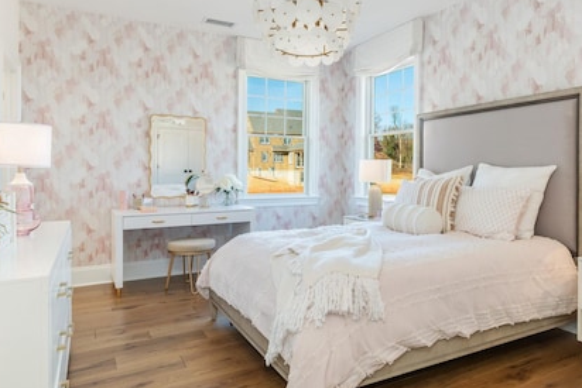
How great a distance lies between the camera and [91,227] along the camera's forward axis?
4.28m

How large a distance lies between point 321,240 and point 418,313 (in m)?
0.71

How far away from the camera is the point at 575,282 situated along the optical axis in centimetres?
275

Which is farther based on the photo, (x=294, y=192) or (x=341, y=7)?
(x=294, y=192)

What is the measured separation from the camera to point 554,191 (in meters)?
2.99

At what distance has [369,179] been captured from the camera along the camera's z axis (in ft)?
14.3

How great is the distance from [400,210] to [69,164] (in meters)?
3.13

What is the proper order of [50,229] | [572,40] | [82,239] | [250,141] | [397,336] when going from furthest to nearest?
[250,141] > [82,239] > [572,40] > [50,229] > [397,336]

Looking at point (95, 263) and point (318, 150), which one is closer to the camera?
point (95, 263)

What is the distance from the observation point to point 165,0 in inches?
150

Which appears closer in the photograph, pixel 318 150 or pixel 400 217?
pixel 400 217

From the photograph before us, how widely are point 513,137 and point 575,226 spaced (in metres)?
0.79

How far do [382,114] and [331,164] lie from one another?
35.3 inches

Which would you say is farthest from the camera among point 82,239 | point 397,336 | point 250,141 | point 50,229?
point 250,141

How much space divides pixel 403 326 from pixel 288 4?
180 centimetres

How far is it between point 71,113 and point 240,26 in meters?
1.89

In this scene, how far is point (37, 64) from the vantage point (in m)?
3.98

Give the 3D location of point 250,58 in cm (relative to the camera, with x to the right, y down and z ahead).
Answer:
(-45, -153, 477)

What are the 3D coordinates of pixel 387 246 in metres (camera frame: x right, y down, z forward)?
(0.60, 0.32, 2.62)

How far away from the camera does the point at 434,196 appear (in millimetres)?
3263

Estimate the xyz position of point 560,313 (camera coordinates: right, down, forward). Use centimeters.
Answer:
(171, 76, 269)

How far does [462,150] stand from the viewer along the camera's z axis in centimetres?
368

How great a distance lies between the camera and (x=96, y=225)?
431cm
